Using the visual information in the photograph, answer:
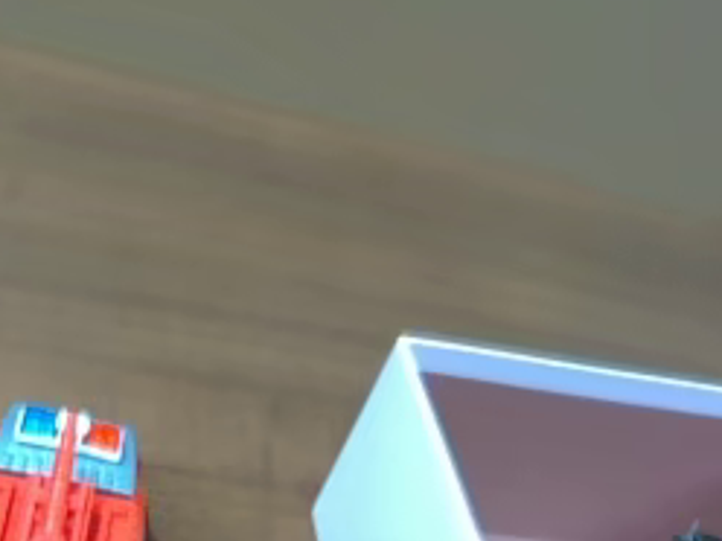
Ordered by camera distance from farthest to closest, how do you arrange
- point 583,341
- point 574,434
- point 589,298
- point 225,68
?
point 225,68, point 589,298, point 583,341, point 574,434

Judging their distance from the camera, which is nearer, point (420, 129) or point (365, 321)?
point (365, 321)

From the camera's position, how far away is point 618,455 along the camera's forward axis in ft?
1.180

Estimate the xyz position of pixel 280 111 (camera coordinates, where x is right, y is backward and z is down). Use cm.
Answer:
(-5.5, -63.2, -10.6)

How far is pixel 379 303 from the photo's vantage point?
489 mm

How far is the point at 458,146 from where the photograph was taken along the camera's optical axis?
67.0cm

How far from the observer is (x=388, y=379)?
314 millimetres

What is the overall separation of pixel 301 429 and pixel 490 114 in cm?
33.3

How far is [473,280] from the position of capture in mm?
539

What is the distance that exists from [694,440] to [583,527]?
5.5 centimetres

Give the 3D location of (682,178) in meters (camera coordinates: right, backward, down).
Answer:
(0.224, -0.711, -0.066)

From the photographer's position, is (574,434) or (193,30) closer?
(574,434)

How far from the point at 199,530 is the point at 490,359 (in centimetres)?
11.8

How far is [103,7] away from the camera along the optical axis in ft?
1.876

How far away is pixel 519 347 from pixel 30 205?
0.257 metres

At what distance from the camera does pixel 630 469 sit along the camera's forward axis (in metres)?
0.367

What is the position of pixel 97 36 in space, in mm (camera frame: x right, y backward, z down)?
(-168, -583, -150)

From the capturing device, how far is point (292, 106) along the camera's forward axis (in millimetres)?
633

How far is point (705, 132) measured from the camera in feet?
2.265

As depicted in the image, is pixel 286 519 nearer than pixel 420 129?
Yes

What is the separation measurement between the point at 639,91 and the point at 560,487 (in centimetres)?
37.6

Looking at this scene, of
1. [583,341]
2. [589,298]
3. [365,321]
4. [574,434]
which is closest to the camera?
[574,434]

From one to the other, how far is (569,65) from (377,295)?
246 millimetres
